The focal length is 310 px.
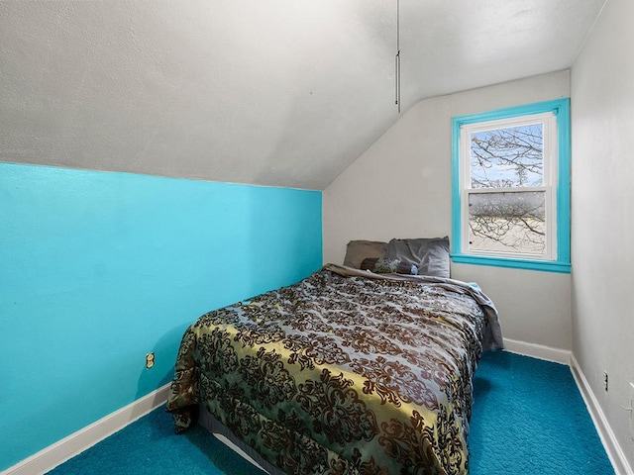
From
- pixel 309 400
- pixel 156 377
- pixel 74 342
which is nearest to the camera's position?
pixel 309 400

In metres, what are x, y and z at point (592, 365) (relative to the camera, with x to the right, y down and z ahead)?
(1.64, 0.76, 1.85)

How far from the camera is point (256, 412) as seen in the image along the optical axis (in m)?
1.42

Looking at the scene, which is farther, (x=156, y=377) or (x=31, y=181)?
(x=156, y=377)

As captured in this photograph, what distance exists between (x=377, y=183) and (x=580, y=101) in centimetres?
163

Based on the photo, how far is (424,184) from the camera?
2.94 metres

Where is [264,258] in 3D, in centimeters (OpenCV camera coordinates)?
(-47, 19, 281)

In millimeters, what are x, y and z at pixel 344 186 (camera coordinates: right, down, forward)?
(300, -561, 3418)

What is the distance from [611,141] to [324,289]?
1.85m

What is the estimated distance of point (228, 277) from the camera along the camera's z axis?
2467 millimetres

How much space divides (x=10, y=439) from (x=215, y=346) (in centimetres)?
96

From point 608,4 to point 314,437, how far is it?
2.47 meters

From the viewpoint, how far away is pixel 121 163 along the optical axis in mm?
1747

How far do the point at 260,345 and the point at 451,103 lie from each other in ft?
8.62

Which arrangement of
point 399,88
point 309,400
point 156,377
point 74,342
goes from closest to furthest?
point 309,400, point 74,342, point 156,377, point 399,88

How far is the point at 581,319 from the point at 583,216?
71 centimetres

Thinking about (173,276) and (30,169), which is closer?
(30,169)

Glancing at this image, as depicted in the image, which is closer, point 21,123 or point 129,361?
point 21,123

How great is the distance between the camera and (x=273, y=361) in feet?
4.50

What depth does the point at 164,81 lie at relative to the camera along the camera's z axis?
1484mm

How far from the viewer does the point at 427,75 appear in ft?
7.95

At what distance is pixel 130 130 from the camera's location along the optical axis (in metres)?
1.61

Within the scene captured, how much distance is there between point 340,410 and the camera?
3.78ft
